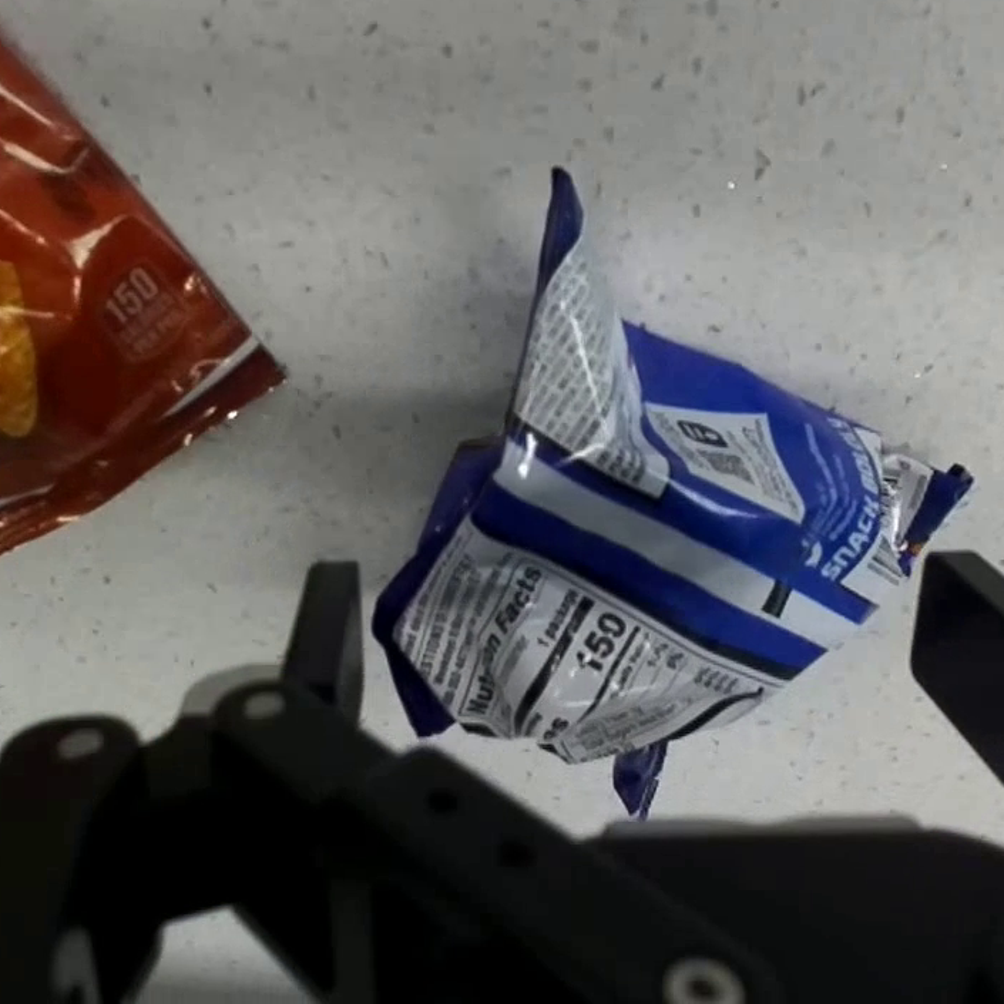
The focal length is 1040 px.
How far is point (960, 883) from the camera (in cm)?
8.8
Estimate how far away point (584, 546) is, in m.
0.195
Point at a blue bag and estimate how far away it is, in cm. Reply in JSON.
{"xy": [684, 524], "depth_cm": 19.3}
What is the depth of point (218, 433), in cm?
26.5
